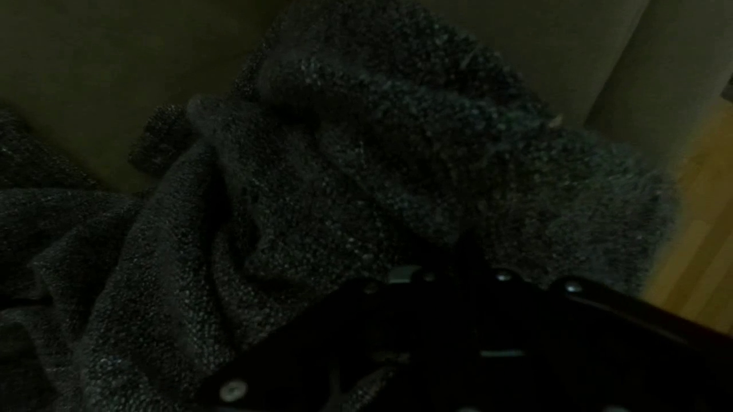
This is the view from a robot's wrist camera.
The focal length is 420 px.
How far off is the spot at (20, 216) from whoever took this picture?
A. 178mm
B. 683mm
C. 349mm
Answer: C
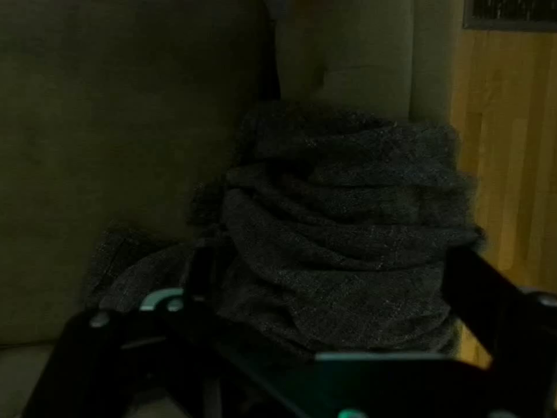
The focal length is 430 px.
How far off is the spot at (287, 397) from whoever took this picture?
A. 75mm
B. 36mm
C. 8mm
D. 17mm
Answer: A
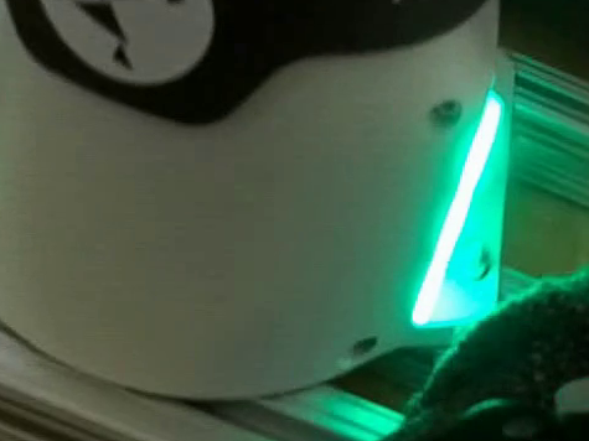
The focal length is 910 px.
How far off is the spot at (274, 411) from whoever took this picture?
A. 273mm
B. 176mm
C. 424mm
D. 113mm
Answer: A
